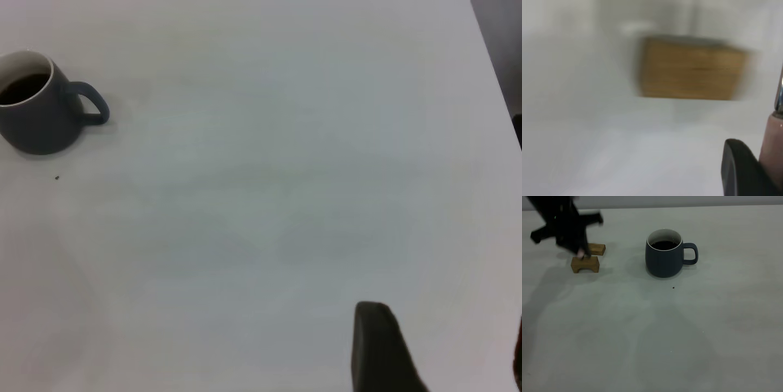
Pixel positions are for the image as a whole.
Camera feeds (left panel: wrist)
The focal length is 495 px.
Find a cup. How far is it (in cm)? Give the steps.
Pixel: (36, 114)
Opposite edges: (54, 62), (54, 152)
Span in pixels = 152 − 62 = 90 px
Physical span ≈ 10.3 cm
Distance = focal length × physical span / span in pixels = 495 × 10.3 / 90 = 56.6 cm
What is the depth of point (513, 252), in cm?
49.9
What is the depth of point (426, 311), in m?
0.47
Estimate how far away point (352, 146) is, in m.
0.57
